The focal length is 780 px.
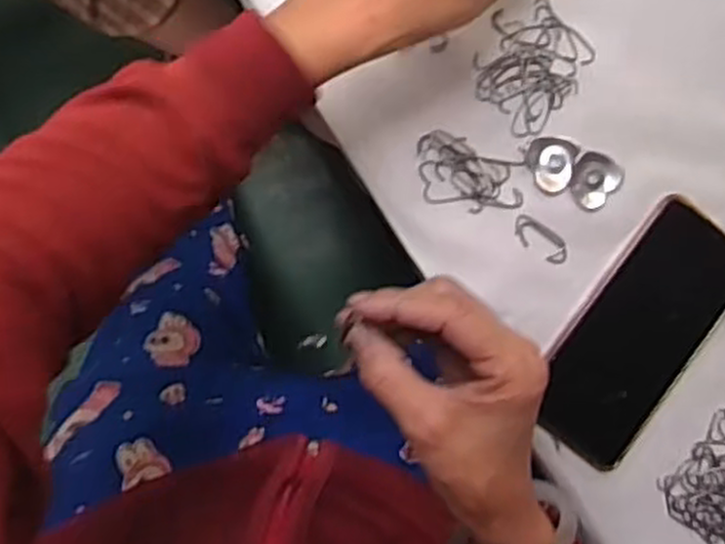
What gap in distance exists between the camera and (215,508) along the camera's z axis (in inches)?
18.41

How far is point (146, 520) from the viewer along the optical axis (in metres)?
0.490

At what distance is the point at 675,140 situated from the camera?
0.472 metres

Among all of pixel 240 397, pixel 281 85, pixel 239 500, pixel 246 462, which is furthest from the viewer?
pixel 240 397

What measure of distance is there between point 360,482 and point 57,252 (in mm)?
269

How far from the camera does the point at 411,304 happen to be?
32.2 cm

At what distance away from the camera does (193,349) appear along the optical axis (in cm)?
67.5

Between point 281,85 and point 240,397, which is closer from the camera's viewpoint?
point 281,85

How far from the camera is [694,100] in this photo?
1.550 feet

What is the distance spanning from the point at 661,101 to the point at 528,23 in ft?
0.324

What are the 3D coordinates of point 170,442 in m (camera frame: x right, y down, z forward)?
(-0.127, 0.116, 0.571)

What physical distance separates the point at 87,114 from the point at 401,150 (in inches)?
7.49

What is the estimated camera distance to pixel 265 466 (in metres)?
0.509

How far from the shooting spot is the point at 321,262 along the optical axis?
120.0cm

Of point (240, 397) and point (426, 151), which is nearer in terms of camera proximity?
point (426, 151)

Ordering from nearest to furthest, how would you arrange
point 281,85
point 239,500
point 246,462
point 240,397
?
point 281,85
point 239,500
point 246,462
point 240,397

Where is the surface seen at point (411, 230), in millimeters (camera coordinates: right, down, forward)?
(30, -25, 464)

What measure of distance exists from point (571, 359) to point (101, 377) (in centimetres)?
36.6

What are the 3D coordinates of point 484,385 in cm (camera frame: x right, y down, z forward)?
(5.1, 4.7, 32.3)

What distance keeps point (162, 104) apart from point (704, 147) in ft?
1.092

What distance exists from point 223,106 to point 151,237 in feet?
0.217

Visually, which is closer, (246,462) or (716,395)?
(716,395)

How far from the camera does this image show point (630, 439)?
0.472m
